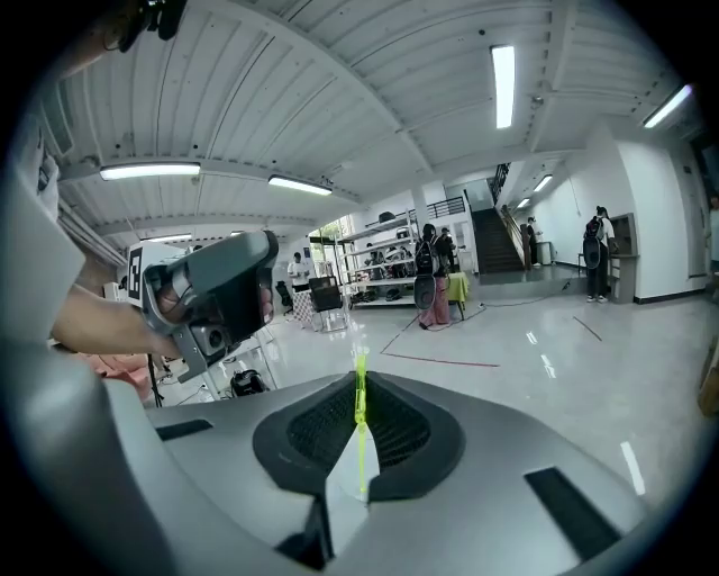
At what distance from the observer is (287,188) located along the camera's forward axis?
10.001 feet

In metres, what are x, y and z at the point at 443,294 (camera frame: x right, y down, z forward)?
(1.185, 0.071, 2.359)

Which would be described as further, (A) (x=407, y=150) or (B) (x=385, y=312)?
(B) (x=385, y=312)

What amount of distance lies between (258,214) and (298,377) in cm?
414.7

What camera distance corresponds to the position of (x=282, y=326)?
156.97 inches

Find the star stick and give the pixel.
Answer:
(360,423)

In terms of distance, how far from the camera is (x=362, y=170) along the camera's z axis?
9.879 feet

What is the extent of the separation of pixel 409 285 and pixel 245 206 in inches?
176.47

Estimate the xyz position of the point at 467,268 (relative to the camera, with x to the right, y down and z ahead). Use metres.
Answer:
(3.920, -0.783, 5.714)

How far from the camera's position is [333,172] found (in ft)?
9.442

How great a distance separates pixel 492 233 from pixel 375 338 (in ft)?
21.269

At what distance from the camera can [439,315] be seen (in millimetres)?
2479

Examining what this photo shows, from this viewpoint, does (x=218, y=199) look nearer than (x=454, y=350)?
No

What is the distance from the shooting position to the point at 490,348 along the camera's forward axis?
155.4cm

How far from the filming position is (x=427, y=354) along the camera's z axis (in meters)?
1.776

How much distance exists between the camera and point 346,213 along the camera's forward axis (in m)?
4.639

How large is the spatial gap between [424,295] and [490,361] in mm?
1229

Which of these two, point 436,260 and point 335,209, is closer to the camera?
point 436,260
